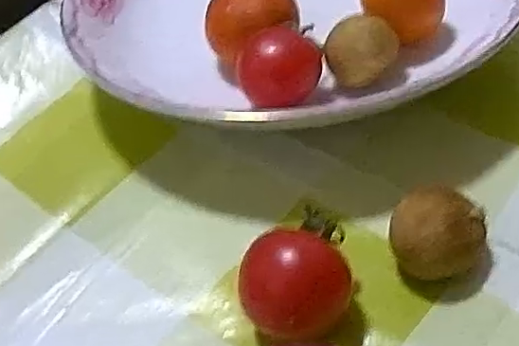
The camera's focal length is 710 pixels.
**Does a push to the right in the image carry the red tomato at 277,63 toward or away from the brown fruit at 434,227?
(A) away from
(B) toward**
(B) toward

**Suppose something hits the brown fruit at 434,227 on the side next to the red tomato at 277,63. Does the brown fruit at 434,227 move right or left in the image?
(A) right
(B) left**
(A) right

